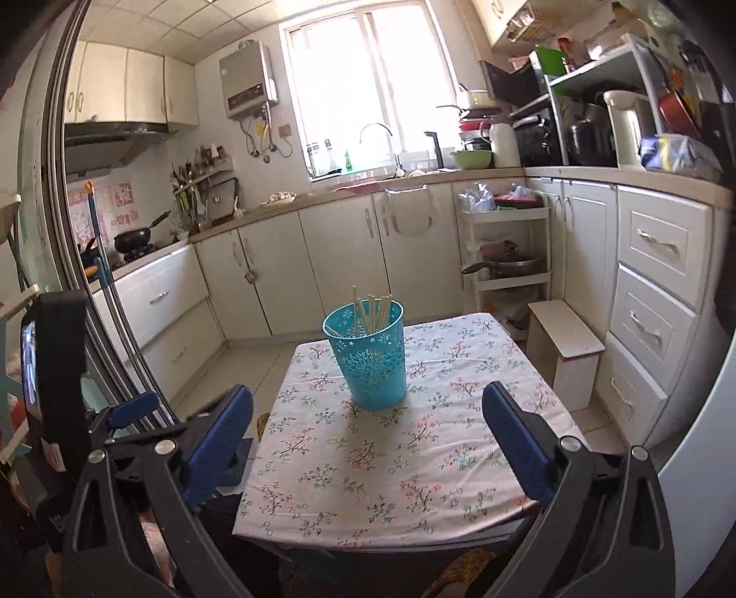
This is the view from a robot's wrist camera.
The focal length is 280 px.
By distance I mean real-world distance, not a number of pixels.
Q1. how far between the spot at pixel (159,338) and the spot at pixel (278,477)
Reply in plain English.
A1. 119.9 cm or so.

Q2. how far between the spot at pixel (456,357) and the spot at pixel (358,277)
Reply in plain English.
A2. 92.2 cm or so.

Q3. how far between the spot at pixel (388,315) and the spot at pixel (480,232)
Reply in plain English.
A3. 91.3 cm or so.

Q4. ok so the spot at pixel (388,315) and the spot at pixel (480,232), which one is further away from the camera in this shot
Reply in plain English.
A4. The spot at pixel (480,232) is the more distant one.

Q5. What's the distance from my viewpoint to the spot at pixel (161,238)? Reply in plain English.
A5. Approximately 169.7 cm.

